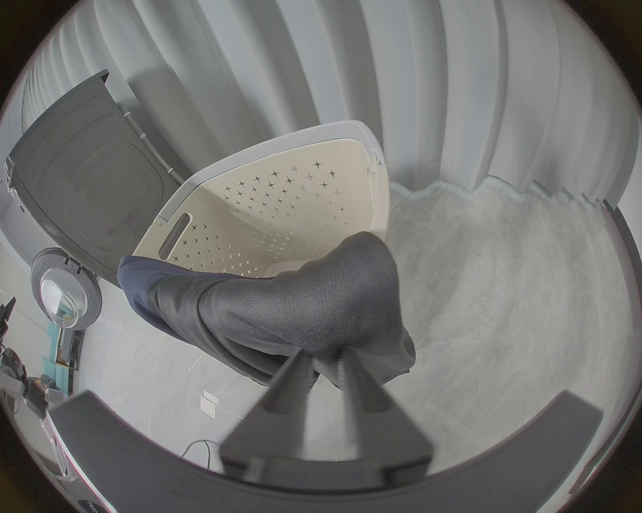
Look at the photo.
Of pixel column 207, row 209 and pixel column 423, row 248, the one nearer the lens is pixel column 207, row 209.
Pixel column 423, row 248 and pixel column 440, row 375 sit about 0.331 m from each other.
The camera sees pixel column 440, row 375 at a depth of 0.280 m.
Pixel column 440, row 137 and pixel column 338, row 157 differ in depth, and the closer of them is pixel column 338, row 157.
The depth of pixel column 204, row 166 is 0.585 m.
